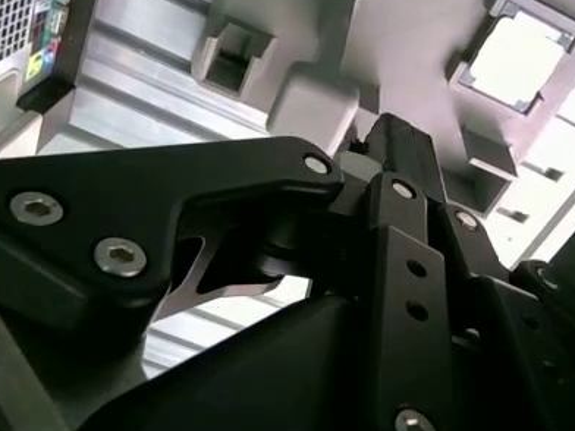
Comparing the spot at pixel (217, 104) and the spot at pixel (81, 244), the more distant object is the spot at pixel (217, 104).
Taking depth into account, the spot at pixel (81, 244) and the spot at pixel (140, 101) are 327 millimeters apart.
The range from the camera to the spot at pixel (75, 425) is 70 millimeters.
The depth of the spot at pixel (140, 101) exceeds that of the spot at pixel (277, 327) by 306 millimeters.
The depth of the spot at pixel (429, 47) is 334 millimeters.
